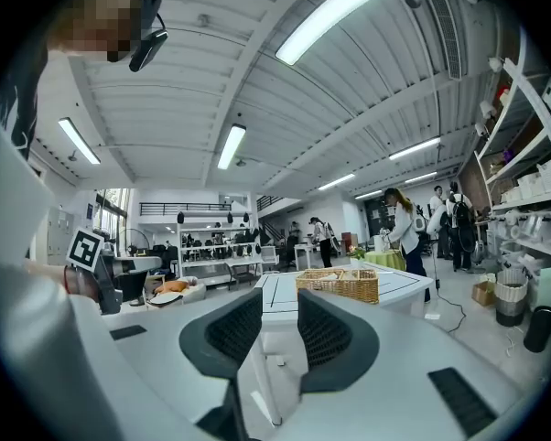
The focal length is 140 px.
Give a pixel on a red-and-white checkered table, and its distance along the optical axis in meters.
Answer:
Red-and-white checkered table not visible
